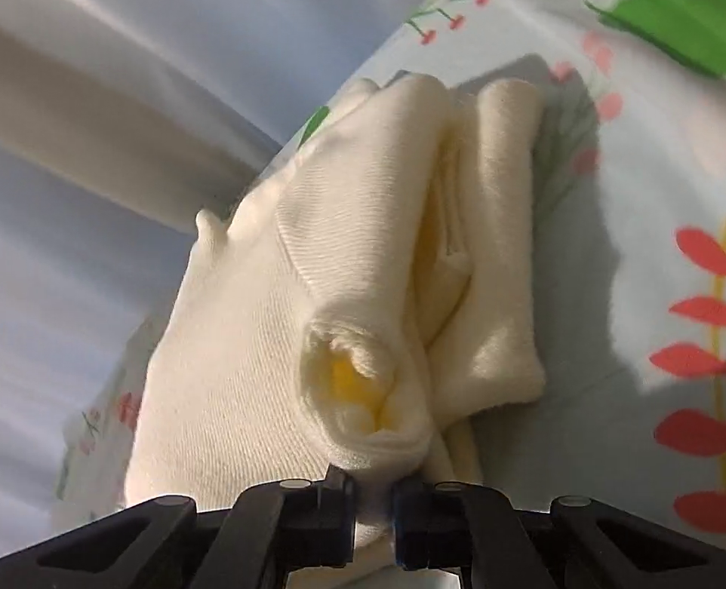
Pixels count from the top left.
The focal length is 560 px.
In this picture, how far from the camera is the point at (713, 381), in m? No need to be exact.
0.10m
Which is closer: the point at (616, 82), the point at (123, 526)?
the point at (123, 526)
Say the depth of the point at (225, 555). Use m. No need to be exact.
0.07m
